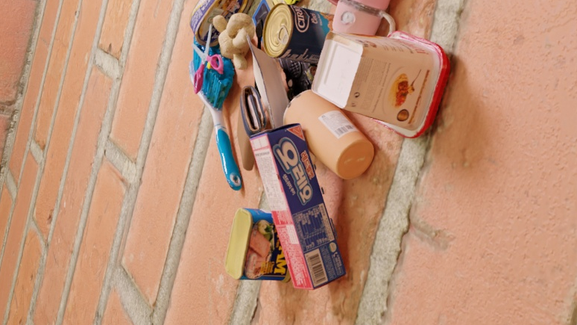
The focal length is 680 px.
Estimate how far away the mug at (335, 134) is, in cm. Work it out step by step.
Opposite edges: (294, 97), (364, 173)
Actual size across the view ~ 13.5 cm
Size in pixels = sqrt((364 - 294)**2 + (173 - 97)**2) = 103 px
Distance from the camera = focal length * actual size / size in pixels = 680 * 13.5 / 103 = 89.1 cm
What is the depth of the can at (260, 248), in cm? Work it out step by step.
Opposite edges: (257, 209), (257, 280)
Actual size across the view ~ 10.2 cm
Size in pixels = 280 - 209 = 71 px
Distance from the camera = focal length * actual size / size in pixels = 680 * 10.2 / 71 = 97.7 cm
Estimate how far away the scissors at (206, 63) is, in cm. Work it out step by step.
Opposite edges: (213, 26), (193, 86)
Actual size across the view ~ 11.1 cm
Size in pixels = sqrt((213 - 193)**2 + (86 - 26)**2) = 63 px
Distance from the camera = focal length * actual size / size in pixels = 680 * 11.1 / 63 = 119.8 cm
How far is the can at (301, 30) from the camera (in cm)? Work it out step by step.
Opposite edges: (263, 26), (325, 38)
Actual size across the view ~ 8.8 cm
Size in pixels = sqrt((325 - 263)**2 + (38 - 26)**2) = 63 px
Distance from the camera = focal length * actual size / size in pixels = 680 * 8.8 / 63 = 95.0 cm
